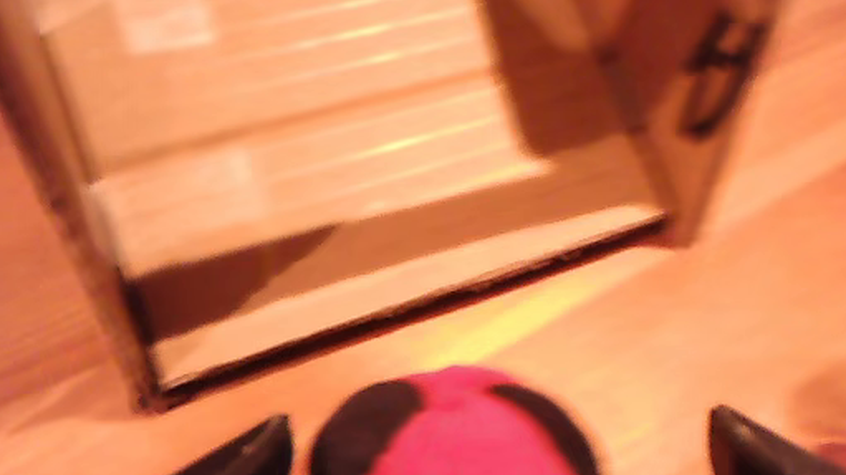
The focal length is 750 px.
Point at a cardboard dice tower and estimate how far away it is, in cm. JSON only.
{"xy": [292, 136], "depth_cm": 17.9}
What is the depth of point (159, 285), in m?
0.166
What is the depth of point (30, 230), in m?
0.199
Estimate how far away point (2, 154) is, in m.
0.218
